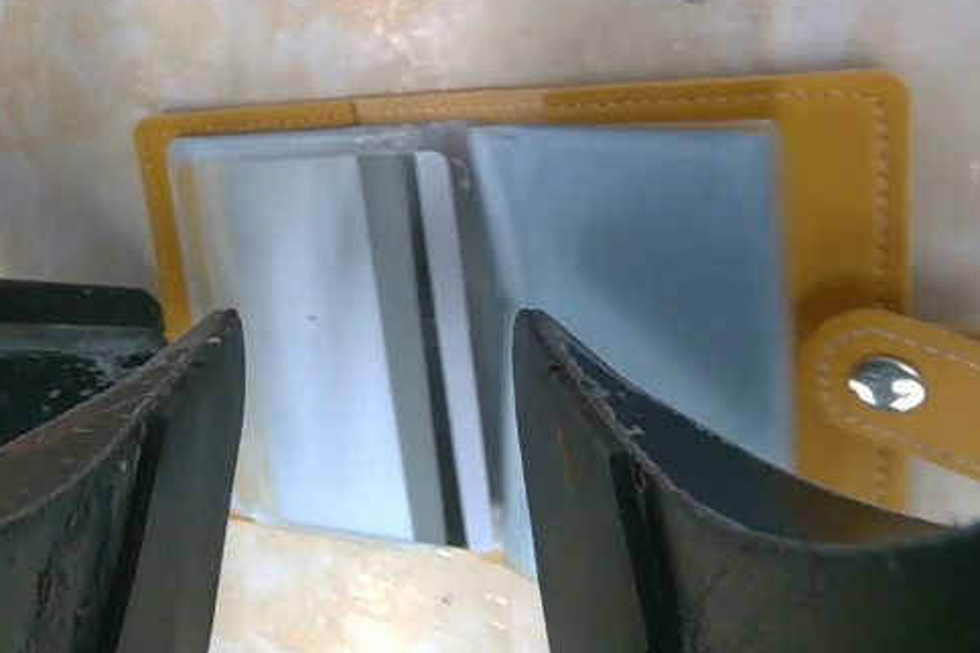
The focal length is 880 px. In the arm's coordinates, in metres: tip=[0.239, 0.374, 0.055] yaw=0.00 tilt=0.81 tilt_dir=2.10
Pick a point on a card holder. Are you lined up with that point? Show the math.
Card holder: pixel (770, 155)
Spot straight below the gripper: (451, 283)
Error right in the picture ≈ 0.056 m
Error up in the picture ≈ 0.029 m
Picture right, in the arm's axes = (cos(yaw), sin(yaw)) = (cos(0.00), sin(0.00)) = (1.000, 0.000)
Picture up, in the arm's axes = (-sin(yaw), cos(yaw)) = (0.000, 1.000)
Move = error right × picture right + error up × picture up = 0.056 × (1.000, 0.000) + 0.029 × (0.000, 1.000) = (0.056, 0.029) m
New position = tip + move = (0.239, 0.374) + (0.056, 0.029) = (0.295, 0.403) m
Distance to move = √(0.056² + 0.029²) = 0.063 m
Lined up (within 0.02 m)? 0.063 ≥ 0.02, so no
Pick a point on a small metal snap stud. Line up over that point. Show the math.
Small metal snap stud: pixel (887, 384)
Spot straight below the gripper: (451, 283)
Error right in the picture ≈ 0.077 m
Error up in the picture ≈ -0.004 m
Picture right, in the arm's axes = (cos(yaw), sin(yaw)) = (cos(0.00), sin(0.00)) = (1.000, 0.000)
Picture up, in the arm's axes = (-sin(yaw), cos(yaw)) = (0.000, 1.000)
Move = error right × picture right + error up × picture up = 0.077 × (1.000, 0.000) + (-0.004) × (0.000, 1.000) = (0.077, -0.004) m
New position = tip + move = (0.239, 0.374) + (0.077, -0.004) = (0.316, 0.370) m
Distance to move = √(0.077² + (-0.004)²) = 0.077 m
Already lined up (within 0.02 m)? 0.077 ≥ 0.02, so no
